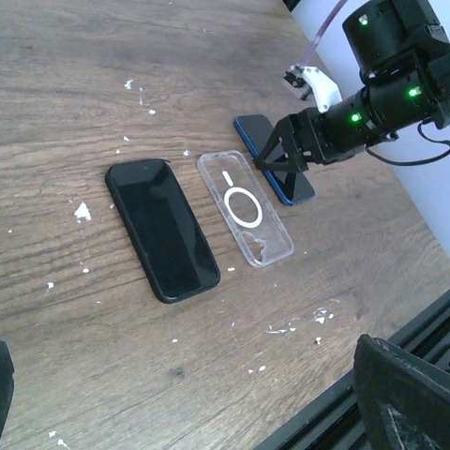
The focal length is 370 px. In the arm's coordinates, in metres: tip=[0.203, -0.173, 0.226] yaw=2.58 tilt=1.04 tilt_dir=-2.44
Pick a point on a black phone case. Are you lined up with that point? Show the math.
Black phone case: at (121, 208)
Going straight down, the gripper lands at: (44, 413)
Offset right in the picture ≈ 0.041 m
Offset up in the picture ≈ 0.181 m
Picture right, in the arm's axes = (cos(yaw), sin(yaw)) = (cos(2.58), sin(2.58)) = (-0.846, 0.533)
Picture up, in the arm's axes = (-sin(yaw), cos(yaw)) = (-0.533, -0.846)
Move = offset right * picture right + offset up * picture up = 0.041 * (-0.846, 0.533) + 0.181 * (-0.533, -0.846) = (-0.131, -0.131) m
New position = tip + move = (0.203, -0.173) + (-0.131, -0.131) = (0.072, -0.304) m
Distance to move = sqrt((-0.131)^2 + (-0.131)^2) = 0.185 m
Lined up (within 0.02 m)? 0.185 >= 0.02, so no
